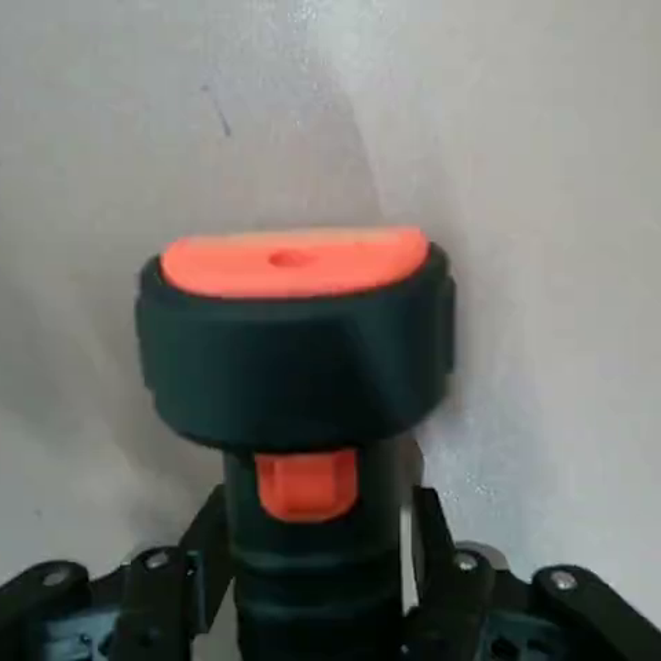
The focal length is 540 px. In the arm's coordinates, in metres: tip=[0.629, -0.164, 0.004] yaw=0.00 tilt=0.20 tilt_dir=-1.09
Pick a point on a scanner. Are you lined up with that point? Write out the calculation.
Scanner: at (296, 365)
Going straight down, the gripper lands at: (327, 505)
Gap right in the image: about -0.005 m
Gap up in the image: about 0.065 m
Image right, in the arm's axes = (cos(yaw), sin(yaw)) = (cos(0.00), sin(0.00)) = (1.000, 0.000)
Image up, in the arm's axes = (-sin(yaw), cos(yaw)) = (0.000, 1.000)
Move = gap right * image right + gap up * image up = -0.005 * (1.000, 0.000) + 0.065 * (0.000, 1.000) = (-0.005, 0.065) m
Goal = tip + move = (0.629, -0.164) + (-0.005, 0.065) = (0.624, -0.099) m
Length of the move = sqrt((-0.005)^2 + 0.065^2) = 0.065 m
Lined up (within 0.02 m)? 0.065 >= 0.02, so no
